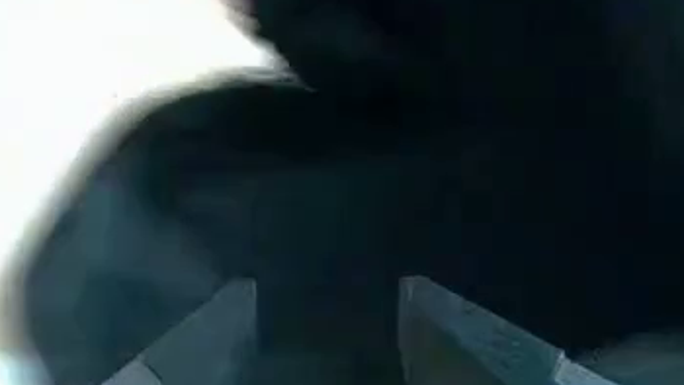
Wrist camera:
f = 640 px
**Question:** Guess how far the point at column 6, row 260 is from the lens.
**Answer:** Around 32.1 centimetres.

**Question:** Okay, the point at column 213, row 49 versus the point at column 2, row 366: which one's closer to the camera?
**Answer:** The point at column 2, row 366.

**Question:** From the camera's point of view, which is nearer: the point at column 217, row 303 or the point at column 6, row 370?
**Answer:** The point at column 217, row 303.

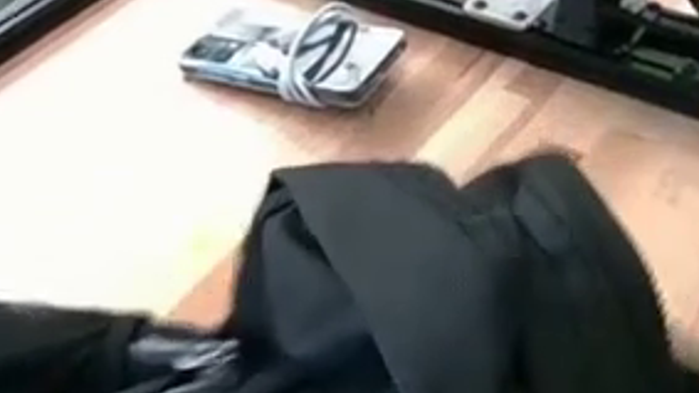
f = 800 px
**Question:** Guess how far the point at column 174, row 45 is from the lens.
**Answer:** Around 60.3 centimetres.

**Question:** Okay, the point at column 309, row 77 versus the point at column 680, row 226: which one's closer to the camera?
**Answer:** The point at column 680, row 226.

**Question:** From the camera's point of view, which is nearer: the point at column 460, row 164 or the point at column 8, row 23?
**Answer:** The point at column 460, row 164.

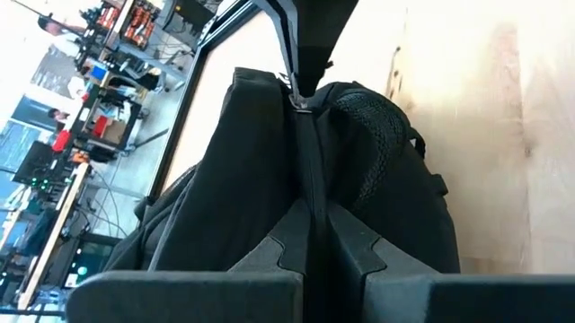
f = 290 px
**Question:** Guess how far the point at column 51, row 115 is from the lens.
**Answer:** Around 329.6 centimetres.

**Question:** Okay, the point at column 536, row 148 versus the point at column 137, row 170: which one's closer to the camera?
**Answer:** The point at column 536, row 148.

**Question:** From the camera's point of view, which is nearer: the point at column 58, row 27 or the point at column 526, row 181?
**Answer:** The point at column 526, row 181.

